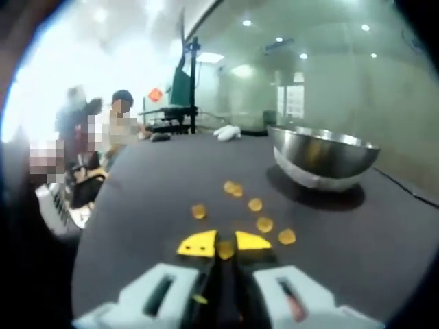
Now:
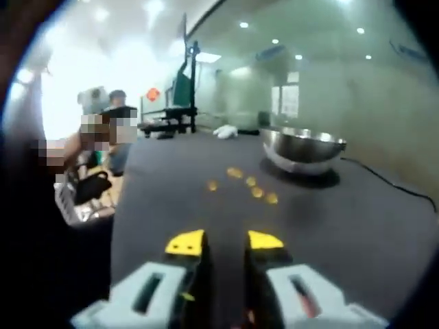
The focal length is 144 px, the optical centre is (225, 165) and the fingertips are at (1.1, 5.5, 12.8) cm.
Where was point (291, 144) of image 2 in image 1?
[309, 147]
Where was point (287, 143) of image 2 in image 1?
[303, 145]
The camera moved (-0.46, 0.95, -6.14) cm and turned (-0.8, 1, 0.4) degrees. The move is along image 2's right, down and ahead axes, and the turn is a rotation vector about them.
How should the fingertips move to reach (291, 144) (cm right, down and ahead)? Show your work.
Match in image 1: (309, 147)
Lens distortion: too large to triangulate
Estimated depth ≈ 21.9 cm
Right of the camera ≈ 10.8 cm
Down from the camera ≈ -3.5 cm
Offset = (right, down, depth) - fingertips = (10.8, -3.5, 21.9) - (1.1, 5.5, 12.8) = (9.7, -9.0, 9.1) cm
If I closed now, would that point be between the fingertips? no
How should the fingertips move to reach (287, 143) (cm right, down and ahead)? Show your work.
Match in image 1: (303, 145)
Lens distortion: too large to triangulate
Estimated depth ≈ 22.4 cm
Right of the camera ≈ 10.2 cm
Down from the camera ≈ -3.7 cm
Offset = (right, down, depth) - fingertips = (10.2, -3.7, 22.4) - (1.1, 5.5, 12.8) = (9.1, -9.2, 9.6) cm
If I closed now, would that point be between the fingertips? no
